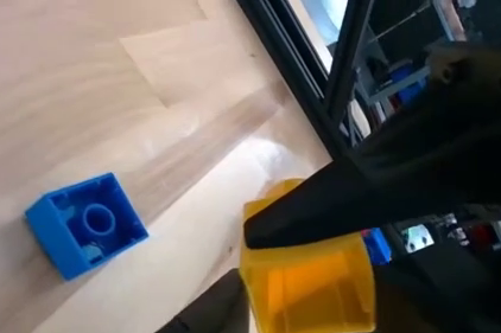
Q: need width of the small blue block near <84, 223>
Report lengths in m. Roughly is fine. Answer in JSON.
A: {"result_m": 0.04}
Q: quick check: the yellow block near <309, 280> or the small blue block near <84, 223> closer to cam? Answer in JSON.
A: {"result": "yellow block"}
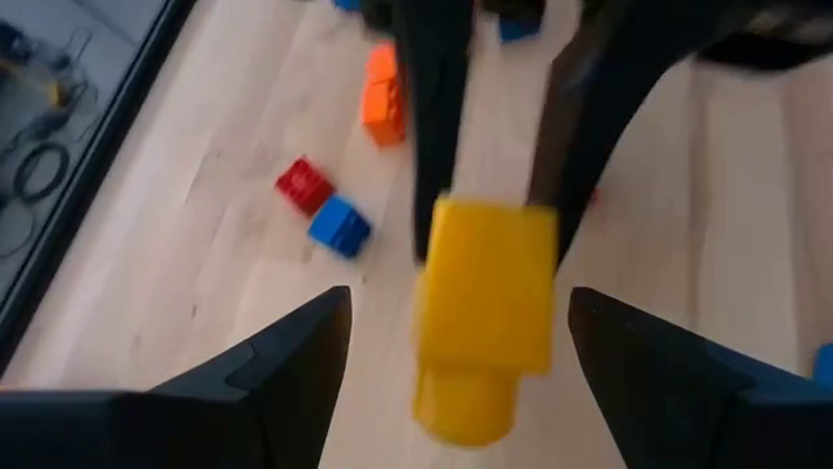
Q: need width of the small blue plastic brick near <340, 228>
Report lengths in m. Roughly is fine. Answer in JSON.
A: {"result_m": 0.04}
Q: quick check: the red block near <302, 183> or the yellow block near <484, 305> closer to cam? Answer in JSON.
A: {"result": "yellow block"}
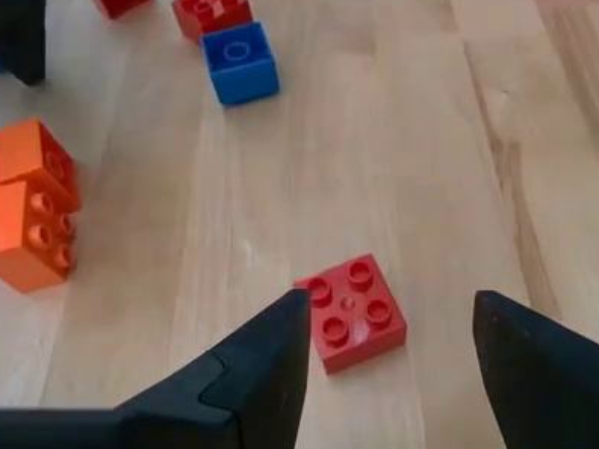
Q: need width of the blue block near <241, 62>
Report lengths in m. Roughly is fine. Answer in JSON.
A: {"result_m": 0.03}
